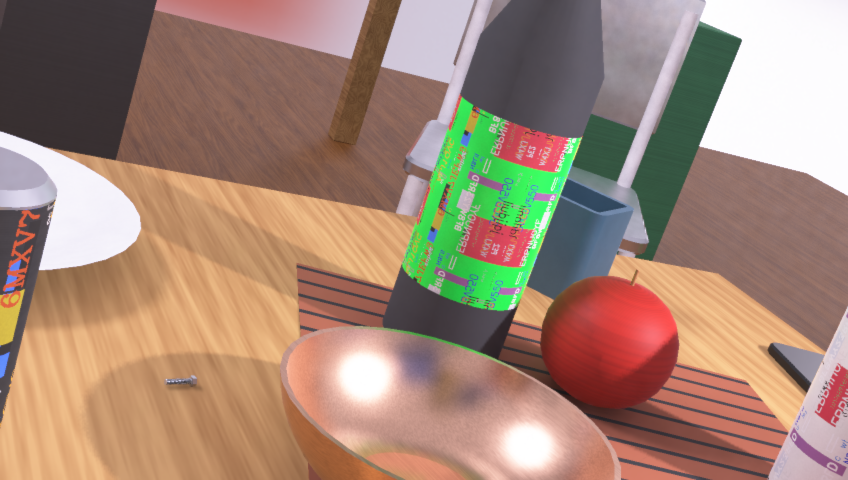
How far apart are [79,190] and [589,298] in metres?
0.32

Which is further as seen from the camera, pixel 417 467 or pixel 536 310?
pixel 536 310

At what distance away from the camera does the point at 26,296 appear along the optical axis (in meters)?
0.39

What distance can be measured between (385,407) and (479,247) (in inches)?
5.17

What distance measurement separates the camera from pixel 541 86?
65.4 centimetres

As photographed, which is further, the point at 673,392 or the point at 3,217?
the point at 673,392

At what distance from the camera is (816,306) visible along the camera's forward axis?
3898mm

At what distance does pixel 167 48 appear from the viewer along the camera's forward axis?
436.6 cm

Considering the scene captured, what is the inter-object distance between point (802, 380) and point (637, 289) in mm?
249

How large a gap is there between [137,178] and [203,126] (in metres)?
2.75

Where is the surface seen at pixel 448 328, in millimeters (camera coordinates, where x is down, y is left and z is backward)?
(52, -14, -698)

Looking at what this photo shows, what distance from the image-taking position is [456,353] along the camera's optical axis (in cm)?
60.8

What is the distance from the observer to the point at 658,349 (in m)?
0.69

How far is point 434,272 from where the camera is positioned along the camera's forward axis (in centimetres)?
69.4

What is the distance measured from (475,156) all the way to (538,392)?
14.8cm

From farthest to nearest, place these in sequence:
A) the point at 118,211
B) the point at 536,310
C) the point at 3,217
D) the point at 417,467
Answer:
the point at 536,310 > the point at 118,211 > the point at 417,467 > the point at 3,217

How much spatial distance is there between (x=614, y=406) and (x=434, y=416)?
0.15 metres

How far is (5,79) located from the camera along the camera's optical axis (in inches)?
95.80

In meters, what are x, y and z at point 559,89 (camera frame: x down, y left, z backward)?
(-0.083, -0.075, -0.656)

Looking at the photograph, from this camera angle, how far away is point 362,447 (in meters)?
0.57

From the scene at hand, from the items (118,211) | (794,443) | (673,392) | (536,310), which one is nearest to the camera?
(794,443)

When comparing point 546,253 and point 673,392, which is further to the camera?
point 546,253

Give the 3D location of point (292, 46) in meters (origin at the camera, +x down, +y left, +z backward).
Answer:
(-0.849, 0.577, -5.216)
